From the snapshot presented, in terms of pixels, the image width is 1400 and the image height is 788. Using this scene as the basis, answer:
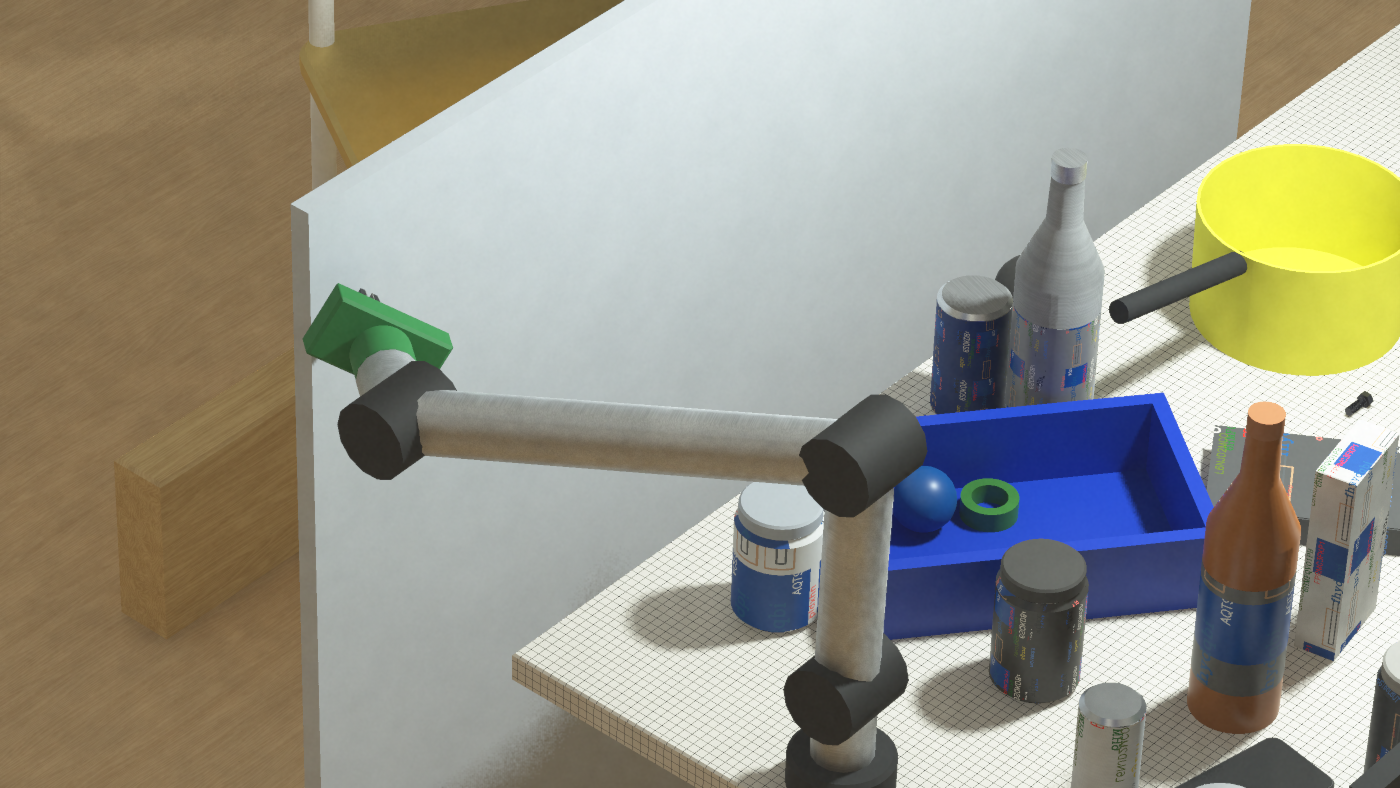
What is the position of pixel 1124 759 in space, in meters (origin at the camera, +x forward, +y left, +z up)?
(4.127, -0.332, -0.286)

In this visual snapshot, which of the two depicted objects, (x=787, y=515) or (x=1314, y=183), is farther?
(x=1314, y=183)

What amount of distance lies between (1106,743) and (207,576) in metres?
1.79

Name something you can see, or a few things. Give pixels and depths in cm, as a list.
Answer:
- box [1346, 539]: 429.9 cm

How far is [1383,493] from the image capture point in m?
4.34

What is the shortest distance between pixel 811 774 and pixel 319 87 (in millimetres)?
1732

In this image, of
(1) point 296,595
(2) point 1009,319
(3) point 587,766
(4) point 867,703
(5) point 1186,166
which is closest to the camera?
(4) point 867,703

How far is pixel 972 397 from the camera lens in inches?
180.86

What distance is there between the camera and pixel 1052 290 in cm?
446.2

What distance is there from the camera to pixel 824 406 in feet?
16.51

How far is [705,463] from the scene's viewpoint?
13.294ft

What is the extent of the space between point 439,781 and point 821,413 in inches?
21.65

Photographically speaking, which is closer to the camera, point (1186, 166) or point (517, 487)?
point (517, 487)

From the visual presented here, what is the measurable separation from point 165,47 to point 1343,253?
2.20 m

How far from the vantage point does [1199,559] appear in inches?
173.07

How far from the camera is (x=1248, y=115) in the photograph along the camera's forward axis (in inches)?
257.82

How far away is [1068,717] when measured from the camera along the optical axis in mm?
4311

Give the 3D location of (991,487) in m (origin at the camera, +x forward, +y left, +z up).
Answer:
(4.519, -0.250, -0.080)
